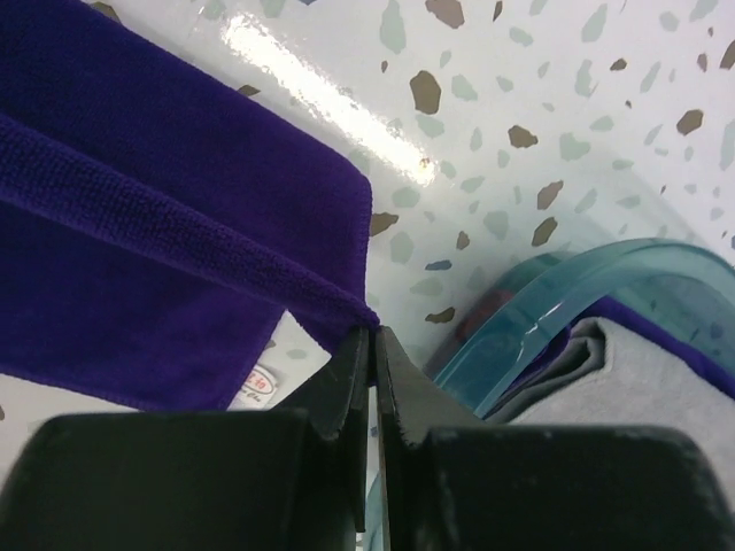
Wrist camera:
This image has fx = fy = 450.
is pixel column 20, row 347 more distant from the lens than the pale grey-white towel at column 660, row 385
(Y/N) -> N.
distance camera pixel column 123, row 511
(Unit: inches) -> Close to 1.2 inches.
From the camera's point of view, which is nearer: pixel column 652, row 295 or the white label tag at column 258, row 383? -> The nearer one is the white label tag at column 258, row 383.
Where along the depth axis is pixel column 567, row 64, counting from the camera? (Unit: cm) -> That's 24.2 centimeters.
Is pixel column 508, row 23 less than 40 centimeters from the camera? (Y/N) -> Y.
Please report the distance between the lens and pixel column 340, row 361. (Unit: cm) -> Somewhere near 11.0 centimeters.
